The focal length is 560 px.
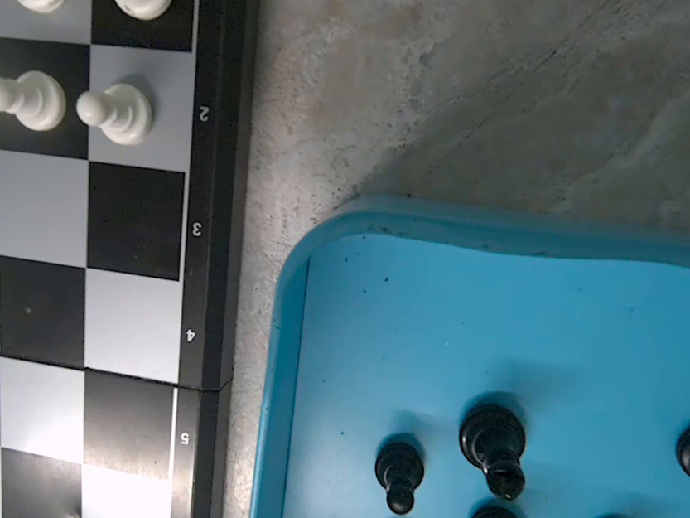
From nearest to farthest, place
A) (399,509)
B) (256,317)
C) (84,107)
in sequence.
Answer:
(84,107) → (399,509) → (256,317)

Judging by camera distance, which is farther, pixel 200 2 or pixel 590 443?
pixel 590 443

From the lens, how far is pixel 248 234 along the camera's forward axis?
183 millimetres

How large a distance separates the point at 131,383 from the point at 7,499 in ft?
0.22

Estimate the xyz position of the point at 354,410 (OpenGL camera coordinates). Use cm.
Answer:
(0.2, -4.7, -18.5)

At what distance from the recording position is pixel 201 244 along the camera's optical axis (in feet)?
0.55

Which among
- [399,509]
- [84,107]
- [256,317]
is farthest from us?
[256,317]

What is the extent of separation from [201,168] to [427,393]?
0.10m

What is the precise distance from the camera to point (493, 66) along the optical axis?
0.559ft

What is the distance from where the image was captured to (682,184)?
0.17 m

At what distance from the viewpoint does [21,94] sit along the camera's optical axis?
5.87 inches

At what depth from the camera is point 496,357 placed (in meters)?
0.18

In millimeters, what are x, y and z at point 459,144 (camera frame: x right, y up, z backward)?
(33, 31, -174)

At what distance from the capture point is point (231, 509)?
0.20 m

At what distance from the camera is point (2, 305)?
177 mm

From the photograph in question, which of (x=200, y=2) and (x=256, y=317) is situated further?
(x=256, y=317)

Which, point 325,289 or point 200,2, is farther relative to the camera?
point 325,289

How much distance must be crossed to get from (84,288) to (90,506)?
73 mm

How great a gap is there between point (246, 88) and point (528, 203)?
0.09m

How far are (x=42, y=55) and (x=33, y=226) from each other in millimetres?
49

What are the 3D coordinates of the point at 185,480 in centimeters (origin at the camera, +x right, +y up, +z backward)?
(-5.3, -6.9, -17.9)

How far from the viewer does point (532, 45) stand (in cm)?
16.9

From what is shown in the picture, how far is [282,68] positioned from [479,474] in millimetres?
136
